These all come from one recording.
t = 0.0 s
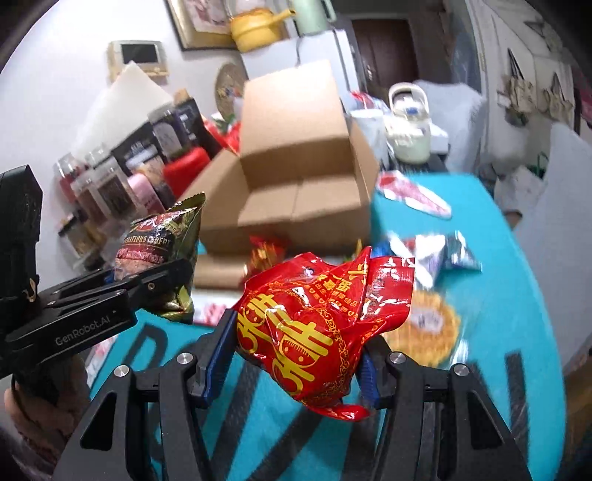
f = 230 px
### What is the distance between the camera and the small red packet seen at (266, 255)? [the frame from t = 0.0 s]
Along the camera's viewing axis, the small red packet seen at (266, 255) is 10.0 inches out.

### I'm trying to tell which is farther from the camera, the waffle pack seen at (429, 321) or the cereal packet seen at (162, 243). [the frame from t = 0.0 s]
Comparing the waffle pack seen at (429, 321) with the cereal packet seen at (162, 243), the object at greater depth is the waffle pack.

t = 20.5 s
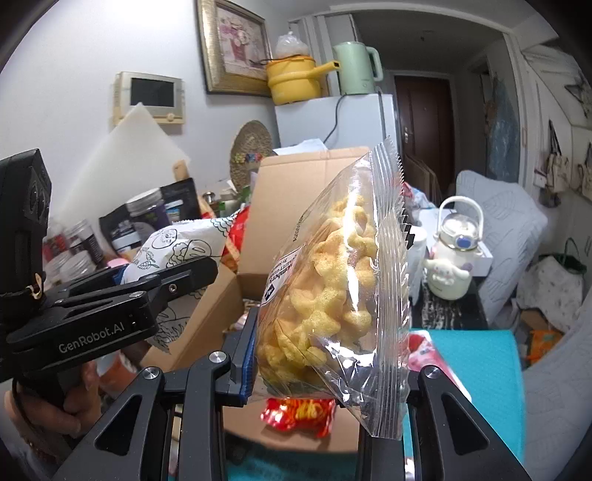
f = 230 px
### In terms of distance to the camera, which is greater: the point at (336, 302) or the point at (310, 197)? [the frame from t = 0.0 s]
As for the point at (336, 302) and the point at (310, 197), the farther away is the point at (310, 197).

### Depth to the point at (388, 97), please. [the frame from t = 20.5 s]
The point at (388, 97) appears at a camera distance of 26.1 inches.

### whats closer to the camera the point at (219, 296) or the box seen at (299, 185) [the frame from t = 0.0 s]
Between the point at (219, 296) and the box seen at (299, 185), the one more in the foreground is the point at (219, 296).

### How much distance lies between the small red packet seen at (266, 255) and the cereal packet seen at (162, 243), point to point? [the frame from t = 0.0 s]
The small red packet seen at (266, 255) and the cereal packet seen at (162, 243) sit about 5.0 inches from each other.

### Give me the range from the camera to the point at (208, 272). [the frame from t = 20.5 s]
The point at (208, 272) is at a depth of 5.4 inches.

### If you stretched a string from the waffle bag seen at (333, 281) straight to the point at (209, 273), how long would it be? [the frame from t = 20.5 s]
The point at (209, 273) lies at a distance from the waffle bag seen at (333, 281) of about 3.6 inches.

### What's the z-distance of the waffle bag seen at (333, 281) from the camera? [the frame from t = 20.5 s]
Seen from the camera, the waffle bag seen at (333, 281) lies at a depth of 2.8 inches.

